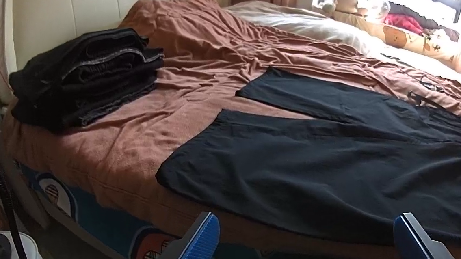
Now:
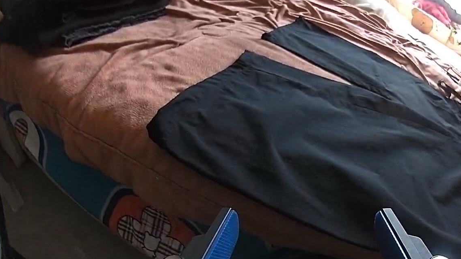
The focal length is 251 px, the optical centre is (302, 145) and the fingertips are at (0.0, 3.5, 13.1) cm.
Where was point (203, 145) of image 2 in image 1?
[192, 182]
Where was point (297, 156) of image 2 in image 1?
[259, 181]
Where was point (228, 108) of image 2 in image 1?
[209, 156]
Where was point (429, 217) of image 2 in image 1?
[375, 211]
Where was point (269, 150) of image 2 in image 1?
[237, 179]
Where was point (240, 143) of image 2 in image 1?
[217, 177]
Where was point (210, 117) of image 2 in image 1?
[196, 164]
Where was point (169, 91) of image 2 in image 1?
[167, 151]
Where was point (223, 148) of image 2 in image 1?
[206, 182]
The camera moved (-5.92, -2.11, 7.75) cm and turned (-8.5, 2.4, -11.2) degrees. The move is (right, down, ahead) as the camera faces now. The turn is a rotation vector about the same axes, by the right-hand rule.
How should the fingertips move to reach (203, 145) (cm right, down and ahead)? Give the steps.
Same point in image 1: (192, 182)
Lens distortion: too large to triangulate
Depth by eye ≈ 16.5 cm
Right of the camera ≈ -6.9 cm
Down from the camera ≈ 0.0 cm
From the fingertips = (right, down, depth) - fingertips = (-6.9, 0.0, 16.5) - (0.0, 3.5, 13.1) = (-6.9, -3.5, 3.4) cm
Would the fingertips close on that exact spot? no
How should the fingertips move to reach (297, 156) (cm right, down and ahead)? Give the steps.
Same point in image 1: (259, 181)
Lens distortion: small
Corrected for the turn = (259, 181) rotated by (8.5, -2.4, 11.2) degrees = (246, 134)
Disparity in x = 246 - 297 = -51 px
Pixels from centre = 246 - 302 = -56 px
Depth = (focal length * move right - pixels from centre * move ahead) / disparity = (251 * (-5.92) - (-56) * 7.75) / (-51) = (-1485.92 - (-434)) / (-51) = -1051.92 / (-51) = 20.6 cm
Right of the camera = (x - centre x) * depth / focal length = (297 - 302) * 20.6 / 251 = -0.4 cm
Down from the camera = (y - centre y) * depth / focal length = (156 - 145) * 20.6 / 251 = 0.9 cm
From the fingertips = (right, down, depth) - fingertips = (-0.4, 0.9, 20.6) - (0.0, 3.5, 13.1) = (-0.4, -2.6, 7.5) cm
Would the fingertips close on that exact spot? no
